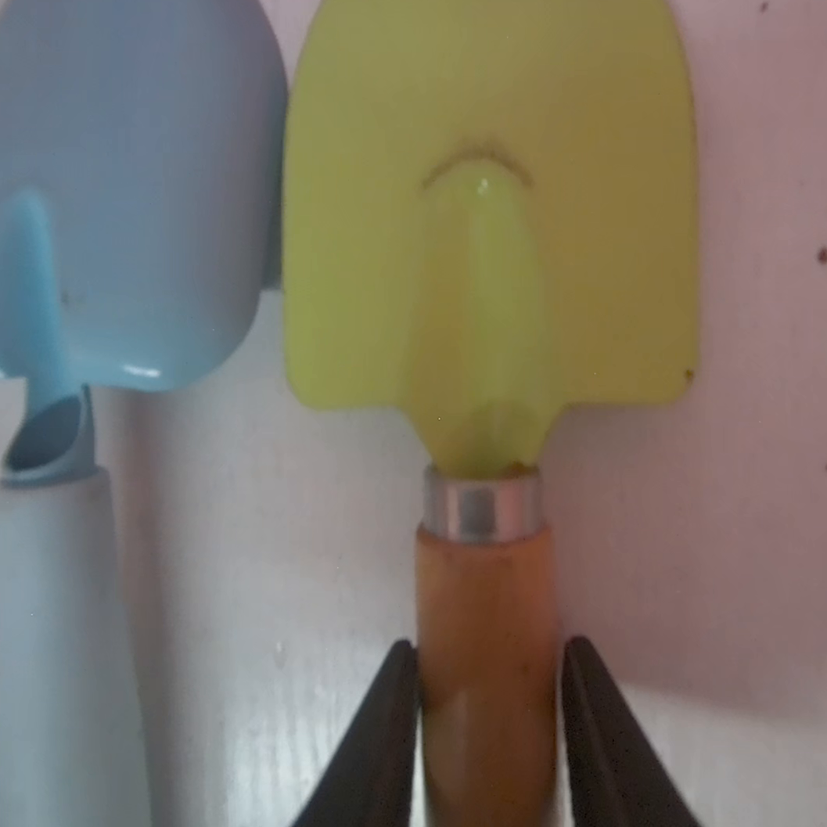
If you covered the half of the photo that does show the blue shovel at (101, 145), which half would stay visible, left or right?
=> Right
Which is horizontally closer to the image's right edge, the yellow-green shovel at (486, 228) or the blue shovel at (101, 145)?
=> The yellow-green shovel
